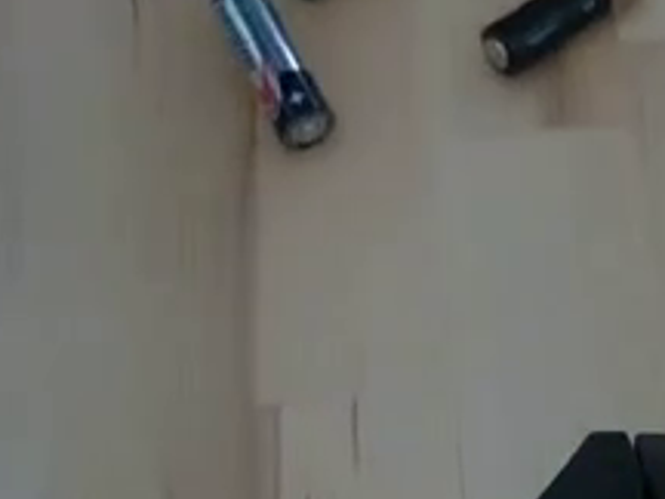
> Where along the depth axis is point column 349, row 417, counting from the camera? Tell me briefly.
Maybe 8.4in.
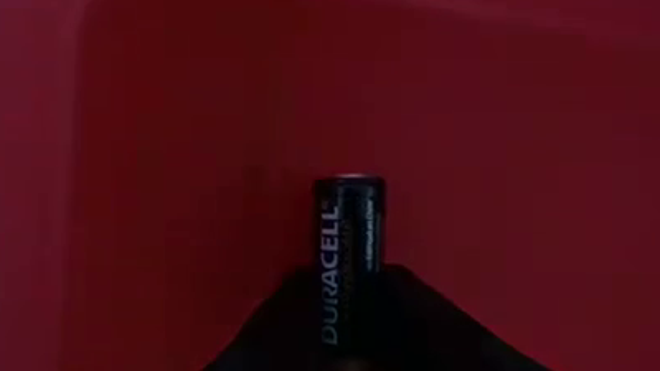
> Where along the depth axis is point column 108, row 111, counting from the camera? Tell me briefly.
Maybe 4.1in.
